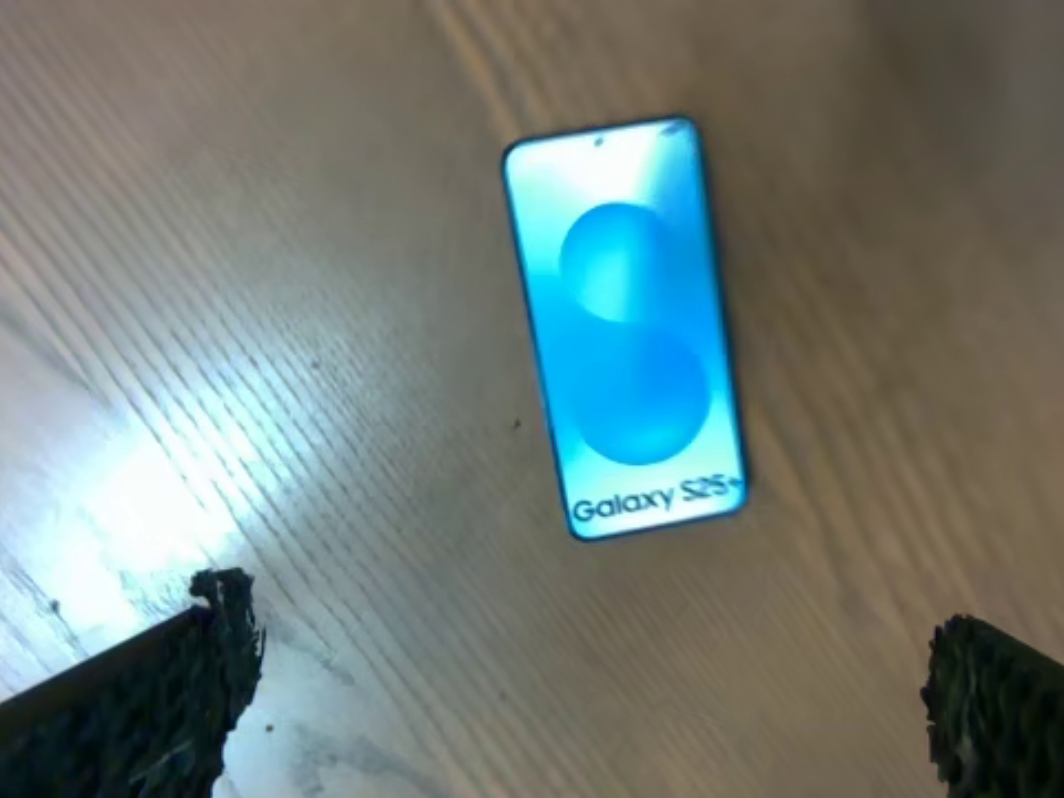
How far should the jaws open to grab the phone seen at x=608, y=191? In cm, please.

7.6 cm

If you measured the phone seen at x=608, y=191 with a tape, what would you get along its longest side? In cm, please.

16.0 cm

